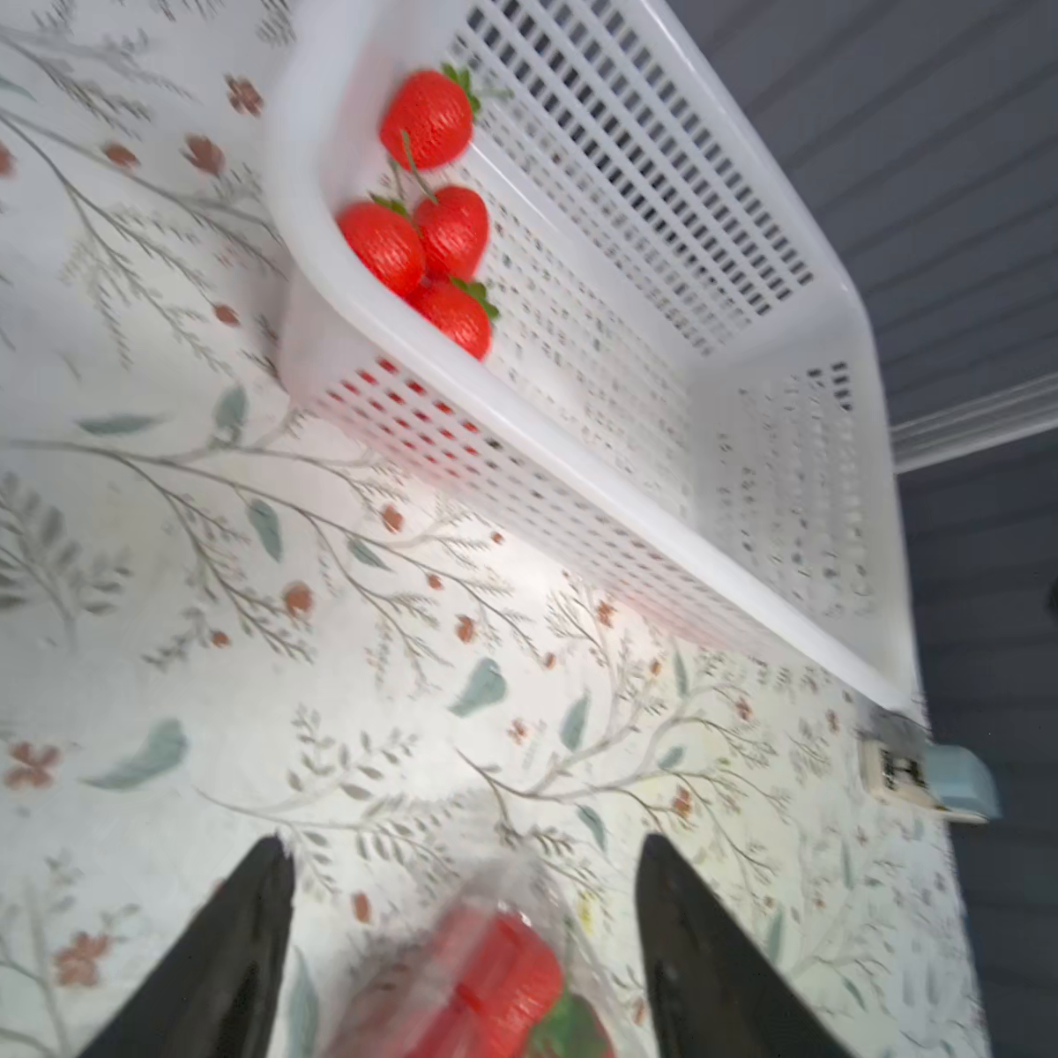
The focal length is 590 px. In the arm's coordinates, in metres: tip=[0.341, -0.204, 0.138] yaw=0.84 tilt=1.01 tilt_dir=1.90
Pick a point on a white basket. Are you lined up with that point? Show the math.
White basket: at (662, 431)
Where the gripper would land if lowered straight down: (220, 819)
Offset right in the image ≈ 0.251 m
Offset up in the image ≈ 0.207 m
Image right, in the arm's axes = (cos(yaw), sin(yaw)) = (cos(0.84), sin(0.84)) = (0.667, 0.745)
Image up, in the arm's axes = (-sin(yaw), cos(yaw)) = (-0.745, 0.667)
Move = offset right × image right + offset up × image up = 0.251 × (0.667, 0.745) + 0.207 × (-0.745, 0.667) = (0.013, 0.325) m
Target = tip + move = (0.341, -0.204) + (0.013, 0.325) = (0.354, 0.121) m
Length of the move = √(0.013² + 0.325²) = 0.325 m
Lined up (within 0.02 m)? 0.325 ≥ 0.02, so no
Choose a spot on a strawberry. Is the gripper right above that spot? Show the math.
Strawberry: at (380, 233)
Where the gripper would land if lowered straight down: (220, 819)
Offset right in the image ≈ 0.019 m
Offset up in the image ≈ 0.196 m
Image right, in the arm's axes = (cos(yaw), sin(yaw)) = (cos(0.84), sin(0.84)) = (0.667, 0.745)
Image up, in the arm's axes = (-sin(yaw), cos(yaw)) = (-0.745, 0.667)
Move = offset right × image right + offset up × image up = 0.019 × (0.667, 0.745) + 0.196 × (-0.745, 0.667) = (-0.133, 0.145) m
Target = tip + move = (0.341, -0.204) + (-0.133, 0.145) = (0.208, -0.059) m
Length of the move = √((-0.133)² + 0.145²) = 0.197 m
Lined up (within 0.02 m)? 0.197 ≥ 0.02, so no
